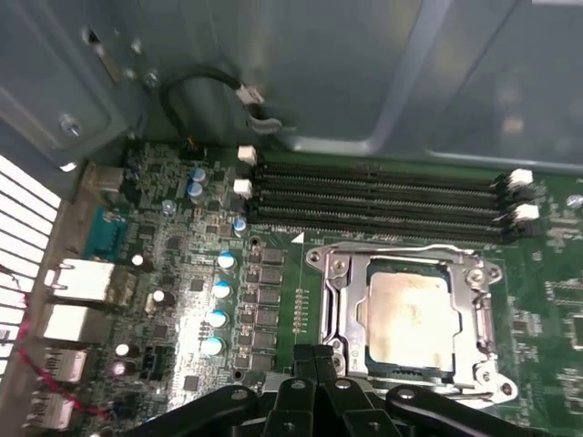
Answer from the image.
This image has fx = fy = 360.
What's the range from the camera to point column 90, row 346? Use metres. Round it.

0.16 metres

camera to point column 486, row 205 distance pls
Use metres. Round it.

0.20 metres

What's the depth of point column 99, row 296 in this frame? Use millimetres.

153 millimetres

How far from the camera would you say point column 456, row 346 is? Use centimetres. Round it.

17 centimetres

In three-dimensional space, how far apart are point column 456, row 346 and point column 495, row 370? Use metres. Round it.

0.02 metres

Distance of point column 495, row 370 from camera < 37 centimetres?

Yes

